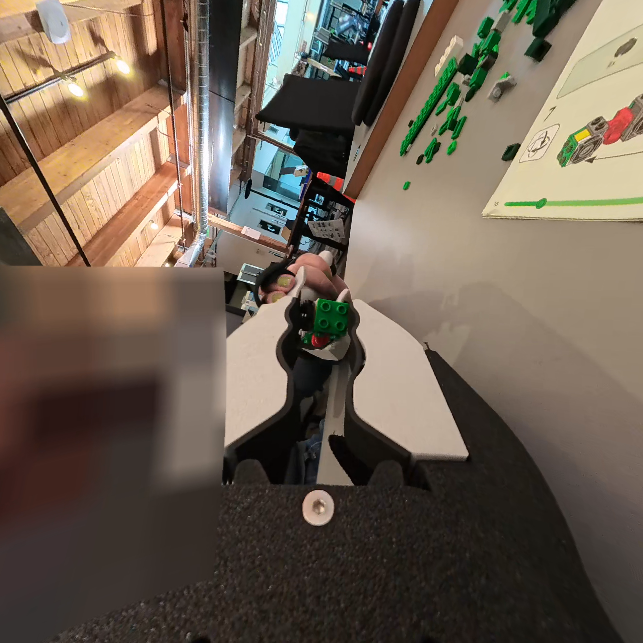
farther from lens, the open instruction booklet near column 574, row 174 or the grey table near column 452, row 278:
grey table
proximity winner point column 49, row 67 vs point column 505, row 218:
point column 505, row 218
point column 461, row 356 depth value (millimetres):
149
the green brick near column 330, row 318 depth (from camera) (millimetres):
128
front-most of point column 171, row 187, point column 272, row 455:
point column 272, row 455
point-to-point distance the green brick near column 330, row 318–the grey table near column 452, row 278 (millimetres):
100
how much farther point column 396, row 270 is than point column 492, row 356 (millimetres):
140
